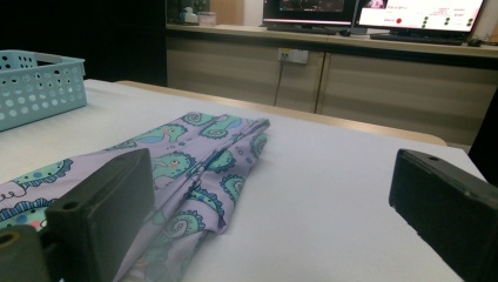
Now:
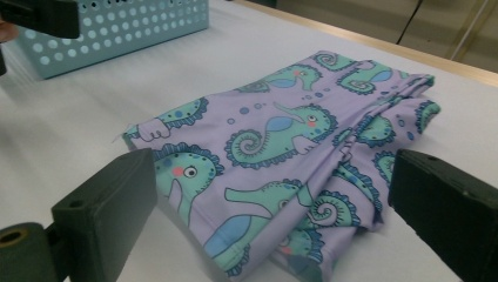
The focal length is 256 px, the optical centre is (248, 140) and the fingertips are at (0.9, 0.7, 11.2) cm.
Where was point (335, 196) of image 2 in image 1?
[187, 214]
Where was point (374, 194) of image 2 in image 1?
[217, 205]
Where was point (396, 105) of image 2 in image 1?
[238, 141]
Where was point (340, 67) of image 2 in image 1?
[203, 122]
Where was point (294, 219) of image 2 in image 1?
[149, 237]
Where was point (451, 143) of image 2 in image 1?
[283, 163]
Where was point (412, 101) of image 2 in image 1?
[248, 136]
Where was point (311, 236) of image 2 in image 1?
[166, 248]
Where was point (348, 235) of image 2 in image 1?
[194, 239]
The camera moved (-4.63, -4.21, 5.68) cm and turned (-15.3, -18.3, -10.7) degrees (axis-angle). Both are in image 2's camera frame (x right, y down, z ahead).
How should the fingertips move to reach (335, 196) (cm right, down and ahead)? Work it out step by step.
Match in image 1: (187, 214)
Lens distortion: small
Corrected for the turn = (187, 214) rotated by (15.3, 18.3, 10.7) degrees = (265, 138)
Shift in x = 265 - 335 = -70 px
Pixels from centre = 265 - 248 = 17 px
Depth = (focal length · move right - pixels from centre · move ahead) / shift = (256 · (-4.63) - 17 · 5.68) / (-70) = (-1185.28 - 96.56) / (-70) = -1281.84 / (-70) = 18.3 cm
Right of the camera = (x - centre x) · depth / focal length = (335 - 248) · 18.3 / 256 = 6.2 cm
Down from the camera = (y - centre y) · depth / focal length = (196 - 140) · 18.3 / 256 = 4.0 cm
From the fingertips = (right, down, depth) - fingertips = (6.2, 4.0, 18.3) - (0.9, 0.7, 11.2) = (5.3, 3.3, 7.1) cm
Would closing now pinch that exact spot? no
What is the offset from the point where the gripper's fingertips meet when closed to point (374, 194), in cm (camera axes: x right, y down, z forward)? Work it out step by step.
Match in image 1: (217, 205)
Lens distortion: small
Corrected for the turn = (217, 205) rotated by (15.3, 18.3, 10.7) degrees = (294, 136)
Shift in x = 294 - 374 = -80 px
Pixels from centre = 294 - 248 = 46 px
Depth = (focal length · move right - pixels from centre · move ahead) / shift = (256 · (-4.63) - 46 · 5.68) / (-80) = (-1185.28 - 261.28) / (-80) = -1446.56 / (-80) = 18.1 cm
Right of the camera = (x - centre x) · depth / focal length = (374 - 248) · 18.1 / 256 = 8.9 cm
Down from the camera = (y - centre y) · depth / focal length = (194 - 140) · 18.1 / 256 = 3.8 cm
From the fingertips = (right, down, depth) - fingertips = (8.9, 3.8, 18.1) - (0.9, 0.7, 11.2) = (8.0, 3.1, 6.9) cm
Would closing now pinch that exact spot? no
